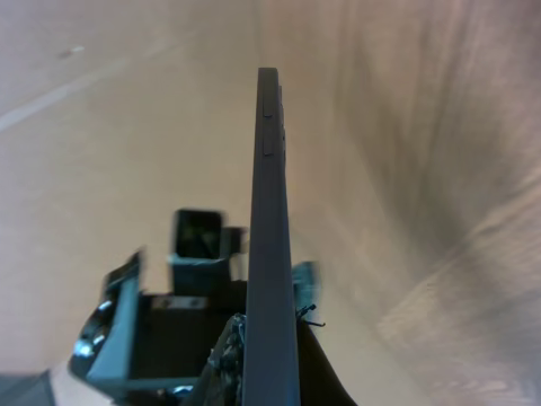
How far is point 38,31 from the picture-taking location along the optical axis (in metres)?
0.361

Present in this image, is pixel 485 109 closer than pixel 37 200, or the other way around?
pixel 485 109

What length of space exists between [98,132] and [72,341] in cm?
64.5

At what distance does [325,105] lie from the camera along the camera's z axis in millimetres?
466

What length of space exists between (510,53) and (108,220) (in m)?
0.597

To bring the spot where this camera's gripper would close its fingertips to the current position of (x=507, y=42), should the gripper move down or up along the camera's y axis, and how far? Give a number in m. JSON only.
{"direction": "up", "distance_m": 0.134}

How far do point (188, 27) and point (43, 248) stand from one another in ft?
1.352

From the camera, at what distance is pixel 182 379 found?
21.9 cm

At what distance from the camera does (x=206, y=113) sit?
57.0 cm

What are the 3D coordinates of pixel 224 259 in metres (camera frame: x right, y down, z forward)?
(-0.035, 0.044, 0.284)

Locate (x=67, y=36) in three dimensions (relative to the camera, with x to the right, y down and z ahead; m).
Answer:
(-0.210, -0.172, 0.379)

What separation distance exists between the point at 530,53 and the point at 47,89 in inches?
17.63

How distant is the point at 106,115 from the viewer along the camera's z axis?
0.474m

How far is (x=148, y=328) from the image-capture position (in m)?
0.240

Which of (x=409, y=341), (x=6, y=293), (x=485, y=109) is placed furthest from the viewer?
(x=409, y=341)

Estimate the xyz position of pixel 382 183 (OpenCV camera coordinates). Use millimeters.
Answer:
(141, -25, 455)

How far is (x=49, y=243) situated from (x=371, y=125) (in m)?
0.519

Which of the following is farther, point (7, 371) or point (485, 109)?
point (7, 371)

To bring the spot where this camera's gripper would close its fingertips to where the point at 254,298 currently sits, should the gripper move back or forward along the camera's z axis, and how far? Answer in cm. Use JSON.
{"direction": "back", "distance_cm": 2.4}

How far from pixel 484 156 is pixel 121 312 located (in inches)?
11.13

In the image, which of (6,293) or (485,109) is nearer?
(485,109)

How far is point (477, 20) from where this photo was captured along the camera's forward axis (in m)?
0.229

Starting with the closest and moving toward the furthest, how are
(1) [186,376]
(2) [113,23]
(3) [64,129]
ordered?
(1) [186,376] → (2) [113,23] → (3) [64,129]

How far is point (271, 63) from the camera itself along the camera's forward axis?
535 millimetres

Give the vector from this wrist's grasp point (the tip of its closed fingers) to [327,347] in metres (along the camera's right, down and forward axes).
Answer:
(0.151, 0.353, 0.881)

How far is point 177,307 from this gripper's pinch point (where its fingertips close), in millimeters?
178

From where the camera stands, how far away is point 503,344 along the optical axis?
0.427 m
